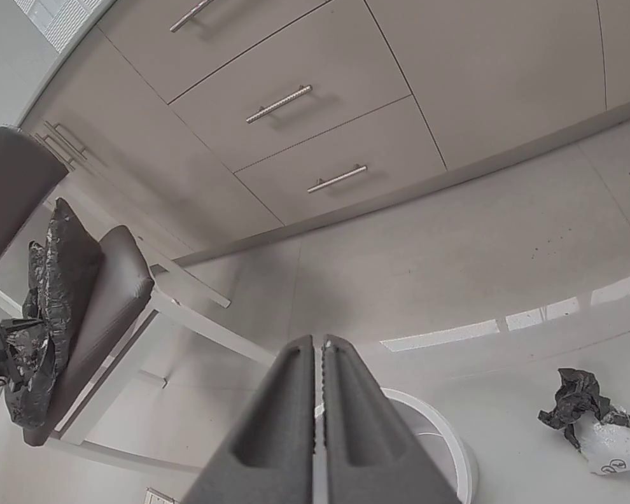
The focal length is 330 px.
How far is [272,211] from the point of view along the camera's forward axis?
866mm

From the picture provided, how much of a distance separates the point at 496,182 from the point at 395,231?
0.280m

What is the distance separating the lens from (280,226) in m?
0.920

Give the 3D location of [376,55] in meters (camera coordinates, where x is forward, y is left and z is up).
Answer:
(0.478, -0.106, 0.323)

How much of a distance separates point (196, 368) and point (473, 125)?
0.969 metres

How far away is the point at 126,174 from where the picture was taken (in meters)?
0.801

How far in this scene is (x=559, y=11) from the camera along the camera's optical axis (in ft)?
1.181

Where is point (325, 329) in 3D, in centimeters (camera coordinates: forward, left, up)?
(80.9, -2.5, -18.7)

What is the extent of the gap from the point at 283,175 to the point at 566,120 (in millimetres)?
635

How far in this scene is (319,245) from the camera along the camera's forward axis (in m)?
0.965

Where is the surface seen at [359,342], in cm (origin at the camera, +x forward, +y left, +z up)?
(73.9, -9.7, -20.2)

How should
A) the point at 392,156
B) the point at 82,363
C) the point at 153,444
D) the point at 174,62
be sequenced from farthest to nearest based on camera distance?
1. the point at 153,444
2. the point at 392,156
3. the point at 174,62
4. the point at 82,363

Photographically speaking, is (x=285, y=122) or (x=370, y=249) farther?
(x=370, y=249)

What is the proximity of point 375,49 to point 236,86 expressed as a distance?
269mm

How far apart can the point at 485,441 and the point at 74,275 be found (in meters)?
0.746

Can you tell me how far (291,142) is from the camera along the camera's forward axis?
66.0 cm

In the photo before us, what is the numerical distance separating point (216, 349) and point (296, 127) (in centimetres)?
68.8

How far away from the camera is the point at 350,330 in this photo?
2.505ft

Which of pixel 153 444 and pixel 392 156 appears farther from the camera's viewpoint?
pixel 153 444

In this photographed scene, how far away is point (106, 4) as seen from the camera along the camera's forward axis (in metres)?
0.413

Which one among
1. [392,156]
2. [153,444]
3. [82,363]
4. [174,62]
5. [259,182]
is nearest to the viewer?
[82,363]

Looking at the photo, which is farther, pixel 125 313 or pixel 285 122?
pixel 285 122

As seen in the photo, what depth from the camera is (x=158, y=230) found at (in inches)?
39.84
